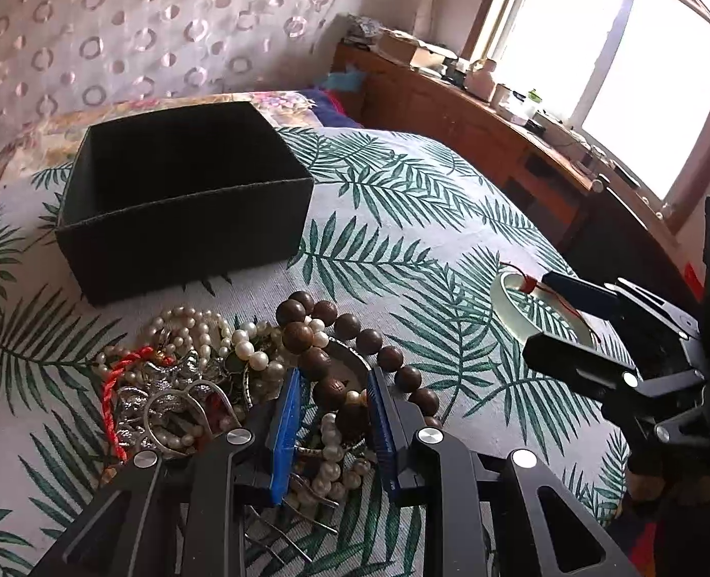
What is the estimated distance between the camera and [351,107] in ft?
5.398

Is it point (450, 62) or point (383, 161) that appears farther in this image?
point (450, 62)

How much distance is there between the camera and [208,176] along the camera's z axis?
0.207m

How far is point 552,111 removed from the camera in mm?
1245

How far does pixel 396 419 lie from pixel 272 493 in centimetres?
4.2

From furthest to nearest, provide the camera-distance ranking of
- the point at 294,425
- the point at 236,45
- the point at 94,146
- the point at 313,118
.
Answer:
the point at 236,45, the point at 313,118, the point at 94,146, the point at 294,425

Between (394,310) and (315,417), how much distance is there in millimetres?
81

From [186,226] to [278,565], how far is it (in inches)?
5.91

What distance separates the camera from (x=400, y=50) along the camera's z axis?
1.351m

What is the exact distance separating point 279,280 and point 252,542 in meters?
0.135

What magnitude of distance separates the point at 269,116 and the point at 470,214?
39.41 inches

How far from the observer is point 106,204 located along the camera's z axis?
0.165 metres

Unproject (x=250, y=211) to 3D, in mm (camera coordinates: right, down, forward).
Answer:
(-49, -37, 139)

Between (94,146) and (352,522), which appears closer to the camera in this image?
(352,522)

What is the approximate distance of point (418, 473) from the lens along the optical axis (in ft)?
0.220

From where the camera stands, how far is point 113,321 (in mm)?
125

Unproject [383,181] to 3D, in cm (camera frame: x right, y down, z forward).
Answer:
(2.7, -10.0, 28.1)

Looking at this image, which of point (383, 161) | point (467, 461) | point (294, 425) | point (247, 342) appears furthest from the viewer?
point (383, 161)

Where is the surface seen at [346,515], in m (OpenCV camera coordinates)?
(-0.002, 0.094, 0.106)

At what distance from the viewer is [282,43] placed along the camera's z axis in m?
1.484

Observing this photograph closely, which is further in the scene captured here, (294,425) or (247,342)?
(247,342)

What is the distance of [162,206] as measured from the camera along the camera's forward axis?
10.8 centimetres

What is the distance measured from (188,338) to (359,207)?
0.163 metres
